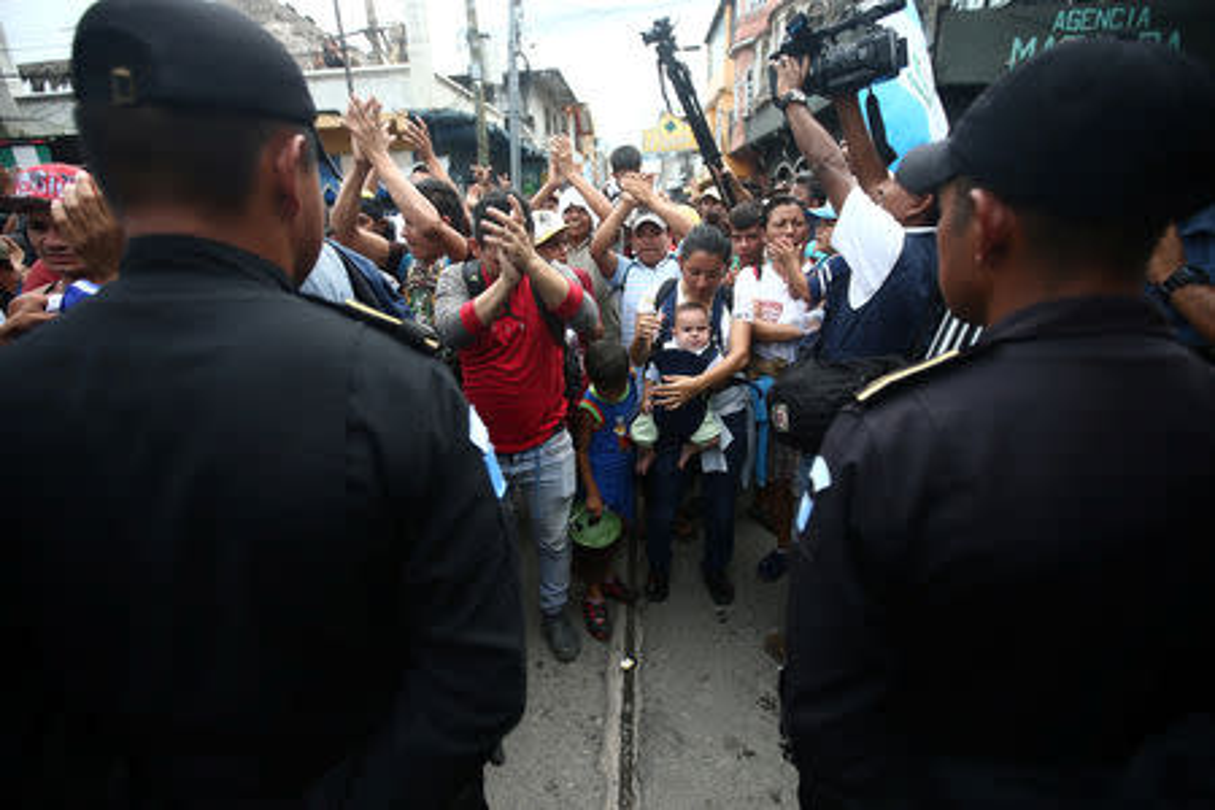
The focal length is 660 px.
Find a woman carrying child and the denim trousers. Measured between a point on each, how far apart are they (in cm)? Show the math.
Woman carrying child: pixel (722, 403), depth ≈ 262.9 cm
Denim trousers: pixel (544, 508), depth ≈ 237.7 cm
Gap in the image plane ≈ 78.3 cm
Depth gap = 262.9 - 237.7 = 25.2 cm
Total distance = √(gap in the image plane² + depth gap²) = √(78.3² + 25.2²) = 82.3 cm
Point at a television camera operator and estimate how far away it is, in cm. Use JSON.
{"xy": [865, 225], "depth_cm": 177.8}
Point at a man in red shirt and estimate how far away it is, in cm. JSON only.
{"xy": [522, 379], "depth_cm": 225.6}
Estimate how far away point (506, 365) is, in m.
2.247
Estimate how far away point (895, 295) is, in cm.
183.1
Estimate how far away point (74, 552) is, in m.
0.982
